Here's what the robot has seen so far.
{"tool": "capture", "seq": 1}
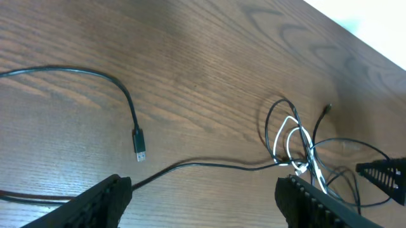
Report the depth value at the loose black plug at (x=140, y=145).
Estimated at 29.8 cm.
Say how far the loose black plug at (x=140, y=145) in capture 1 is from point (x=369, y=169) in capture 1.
That's roughly 37.5 cm.
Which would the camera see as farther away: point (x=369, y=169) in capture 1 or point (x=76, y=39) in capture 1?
Farther: point (x=369, y=169) in capture 1
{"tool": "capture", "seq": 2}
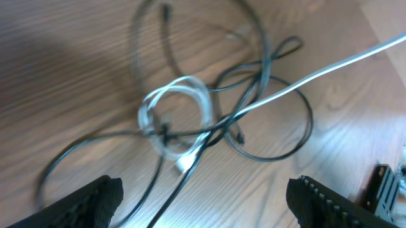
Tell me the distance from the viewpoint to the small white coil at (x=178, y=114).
About 28.7 cm from the camera.
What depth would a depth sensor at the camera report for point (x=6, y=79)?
Estimated at 21.1 cm.
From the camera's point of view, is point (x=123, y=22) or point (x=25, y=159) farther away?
My answer is point (x=123, y=22).
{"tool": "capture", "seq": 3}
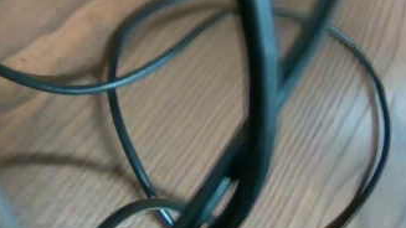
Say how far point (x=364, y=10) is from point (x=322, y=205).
Roughly 17.1 cm.
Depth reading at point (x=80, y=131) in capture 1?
It's roughly 26.9 cm from the lens.
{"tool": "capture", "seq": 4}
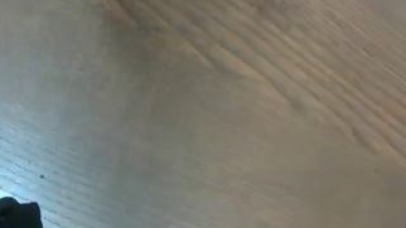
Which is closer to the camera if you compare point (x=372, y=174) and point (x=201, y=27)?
That would be point (x=201, y=27).
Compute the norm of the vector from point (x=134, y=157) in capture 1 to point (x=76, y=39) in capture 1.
That's roughly 17.8 cm.
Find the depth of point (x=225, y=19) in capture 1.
It's about 37.8 cm away.
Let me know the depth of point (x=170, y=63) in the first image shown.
I'd estimate 32.8 cm.
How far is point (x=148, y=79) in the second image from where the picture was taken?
The camera is 27.8 cm from point (x=148, y=79) in the second image.
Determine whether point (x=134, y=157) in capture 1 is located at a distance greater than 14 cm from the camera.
yes
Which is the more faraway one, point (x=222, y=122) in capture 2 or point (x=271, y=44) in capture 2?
Probably point (x=271, y=44) in capture 2.
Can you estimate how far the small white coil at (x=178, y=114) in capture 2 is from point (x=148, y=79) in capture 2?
Best guess: 6.2 cm.
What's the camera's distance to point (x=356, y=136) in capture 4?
About 42.2 cm.
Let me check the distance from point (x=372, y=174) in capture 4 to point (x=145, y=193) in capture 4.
24.0 cm
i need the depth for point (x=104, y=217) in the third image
17.9 cm, roughly.
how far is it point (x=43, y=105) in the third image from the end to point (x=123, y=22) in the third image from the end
They're about 14.3 cm apart.
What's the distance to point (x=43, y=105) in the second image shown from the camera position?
It's roughly 22.0 cm from the lens.
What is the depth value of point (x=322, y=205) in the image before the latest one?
It's roughly 26.5 cm from the lens.
